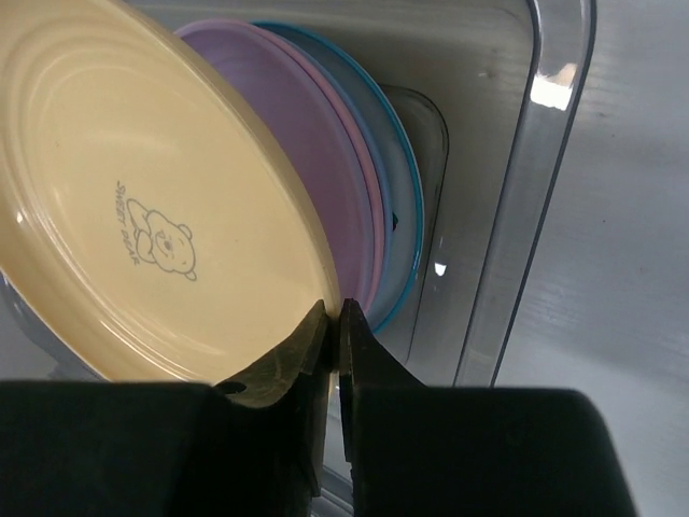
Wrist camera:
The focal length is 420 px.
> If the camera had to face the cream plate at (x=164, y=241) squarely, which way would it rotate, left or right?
left
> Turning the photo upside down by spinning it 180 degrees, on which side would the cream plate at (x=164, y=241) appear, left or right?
right
